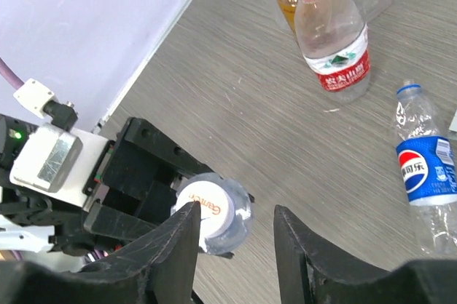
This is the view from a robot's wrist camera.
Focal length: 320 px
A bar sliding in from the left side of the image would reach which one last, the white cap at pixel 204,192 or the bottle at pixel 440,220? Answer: the bottle
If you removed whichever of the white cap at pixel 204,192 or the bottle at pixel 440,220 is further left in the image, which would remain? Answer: the bottle
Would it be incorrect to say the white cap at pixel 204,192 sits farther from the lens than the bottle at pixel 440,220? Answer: yes
